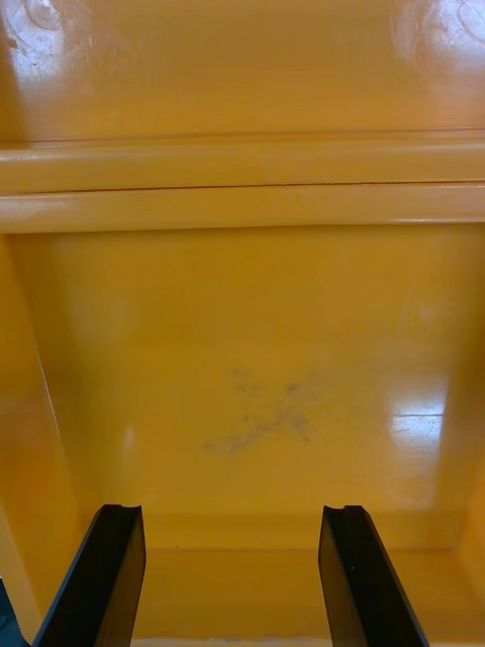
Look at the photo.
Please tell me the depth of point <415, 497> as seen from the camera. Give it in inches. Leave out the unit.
11.7
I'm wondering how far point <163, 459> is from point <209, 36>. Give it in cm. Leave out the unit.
25.4
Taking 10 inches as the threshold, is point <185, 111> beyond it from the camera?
No
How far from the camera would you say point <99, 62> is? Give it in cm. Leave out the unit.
18.7
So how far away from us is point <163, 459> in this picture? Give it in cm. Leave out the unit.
28.3
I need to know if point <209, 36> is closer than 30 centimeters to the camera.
Yes
